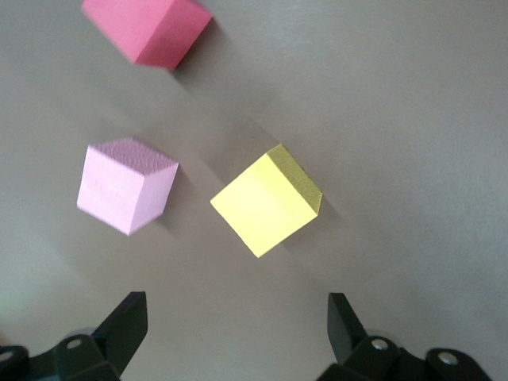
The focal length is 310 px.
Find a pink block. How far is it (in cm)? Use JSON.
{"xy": [128, 178], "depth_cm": 26.4}
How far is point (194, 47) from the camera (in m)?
0.276
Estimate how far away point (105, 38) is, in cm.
29.5
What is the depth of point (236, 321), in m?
0.354
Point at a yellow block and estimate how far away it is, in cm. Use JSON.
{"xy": [272, 198], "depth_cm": 23.3}
